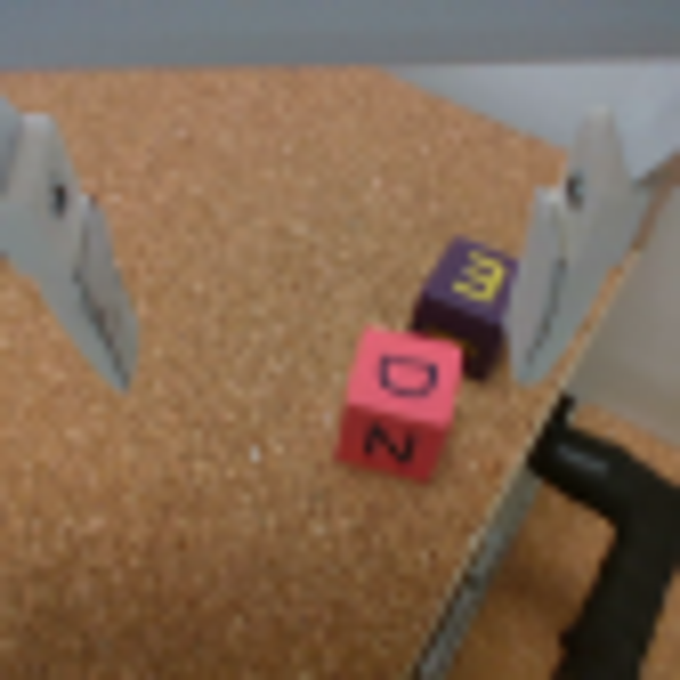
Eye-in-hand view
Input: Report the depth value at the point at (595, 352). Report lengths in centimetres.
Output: Approximately 55.1 cm.
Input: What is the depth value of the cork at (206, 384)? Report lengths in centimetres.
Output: Maybe 31.6 cm.
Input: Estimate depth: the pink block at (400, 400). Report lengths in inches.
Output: Its depth is about 10.9 in.
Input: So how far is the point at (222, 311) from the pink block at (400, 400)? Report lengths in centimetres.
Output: My estimate is 9.7 cm.
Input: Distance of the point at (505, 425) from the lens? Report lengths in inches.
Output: Maybe 12.6 in.
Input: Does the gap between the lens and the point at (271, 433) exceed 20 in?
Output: no
